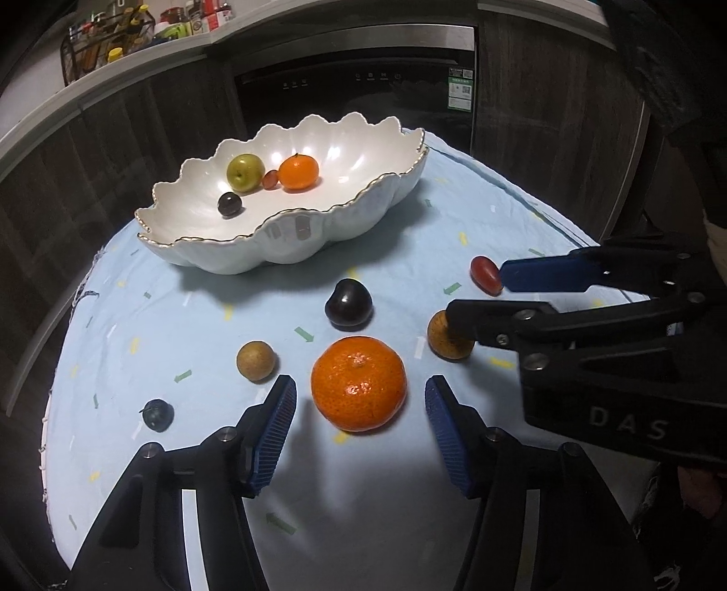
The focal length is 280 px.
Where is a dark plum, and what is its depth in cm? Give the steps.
Location: (348, 303)
Edge pixels: (337, 329), (362, 284)
Size in the image = sqrt((362 - 337)^2 + (329 - 284)^2) = 51 px
True size: about 3.0 cm
Depth = focal length * true size / size in the image = 280 * 3.0 / 51 = 16.5 cm
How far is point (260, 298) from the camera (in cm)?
19.2
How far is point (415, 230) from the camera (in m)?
0.225
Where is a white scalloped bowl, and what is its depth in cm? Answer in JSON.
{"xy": [291, 213], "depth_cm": 13.4}
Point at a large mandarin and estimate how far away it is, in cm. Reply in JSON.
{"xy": [358, 384], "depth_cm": 11.0}
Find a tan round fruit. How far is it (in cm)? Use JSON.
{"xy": [256, 360], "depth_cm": 14.0}
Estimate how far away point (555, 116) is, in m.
0.297
